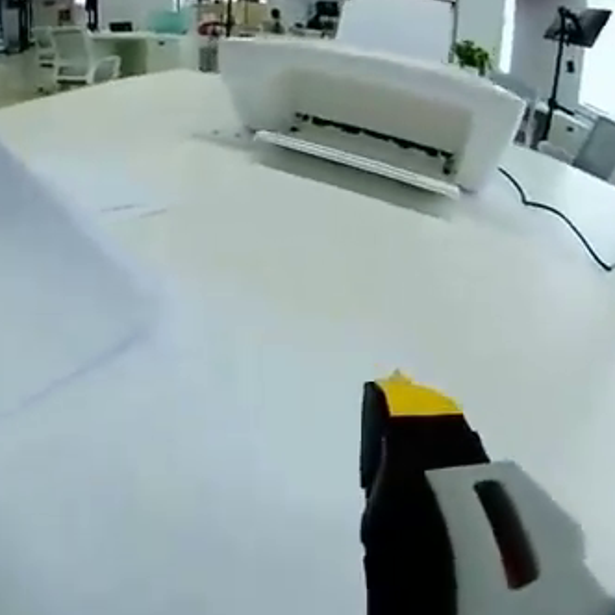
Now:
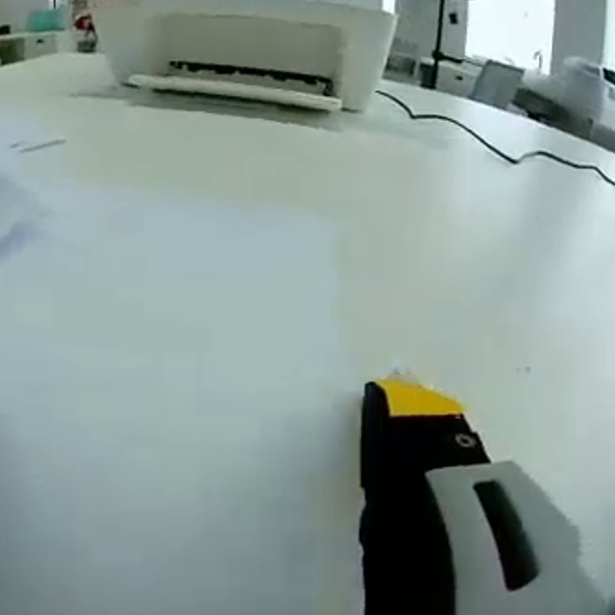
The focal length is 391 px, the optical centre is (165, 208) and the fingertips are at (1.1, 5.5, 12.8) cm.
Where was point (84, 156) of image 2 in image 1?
[194, 226]
